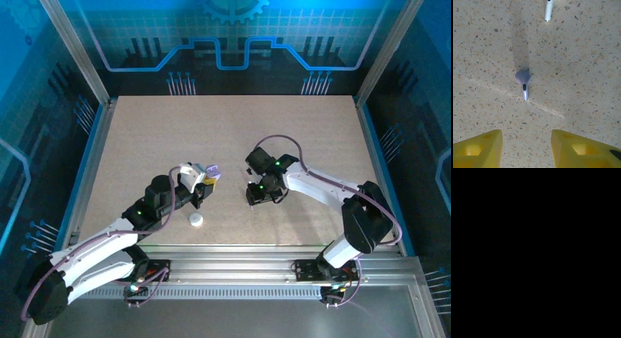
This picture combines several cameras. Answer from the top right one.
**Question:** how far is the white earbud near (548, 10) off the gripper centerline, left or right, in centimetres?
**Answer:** 1.9cm to the right

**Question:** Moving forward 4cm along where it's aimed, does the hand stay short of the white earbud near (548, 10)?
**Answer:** Yes

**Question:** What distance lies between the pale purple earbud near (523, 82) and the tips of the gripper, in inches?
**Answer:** 2.4in

